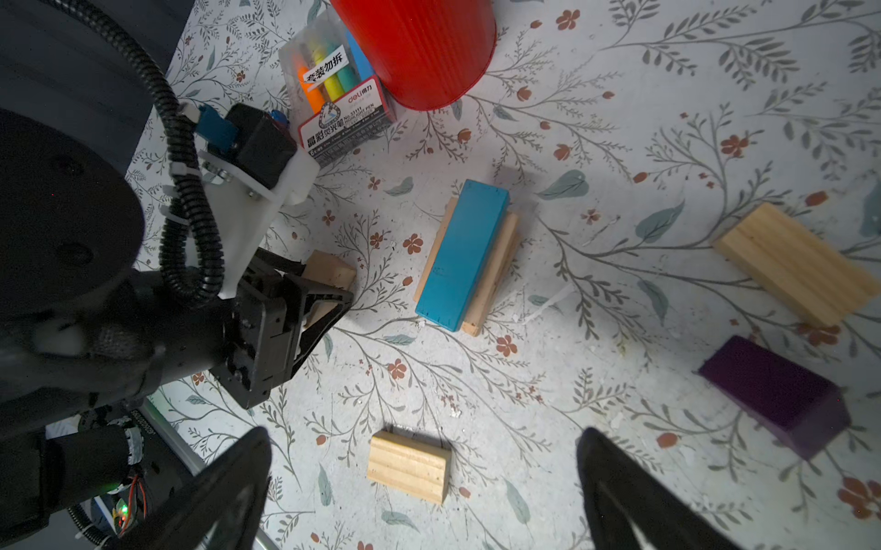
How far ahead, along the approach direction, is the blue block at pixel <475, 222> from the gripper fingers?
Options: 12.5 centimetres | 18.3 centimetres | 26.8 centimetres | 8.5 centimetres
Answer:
12.5 centimetres
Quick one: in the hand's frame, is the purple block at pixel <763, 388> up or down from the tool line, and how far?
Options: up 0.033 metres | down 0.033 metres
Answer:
down 0.033 metres
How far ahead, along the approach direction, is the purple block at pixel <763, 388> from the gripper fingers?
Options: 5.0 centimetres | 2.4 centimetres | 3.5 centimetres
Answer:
5.0 centimetres
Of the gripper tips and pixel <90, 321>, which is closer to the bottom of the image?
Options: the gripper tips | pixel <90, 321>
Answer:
the gripper tips
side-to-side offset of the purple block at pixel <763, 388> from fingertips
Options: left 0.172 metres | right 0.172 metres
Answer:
right 0.172 metres
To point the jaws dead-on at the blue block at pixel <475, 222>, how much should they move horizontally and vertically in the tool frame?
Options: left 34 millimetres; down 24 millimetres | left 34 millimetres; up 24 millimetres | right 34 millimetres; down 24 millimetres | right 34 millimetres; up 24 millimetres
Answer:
right 34 millimetres; up 24 millimetres
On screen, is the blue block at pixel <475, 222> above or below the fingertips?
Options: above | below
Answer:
above
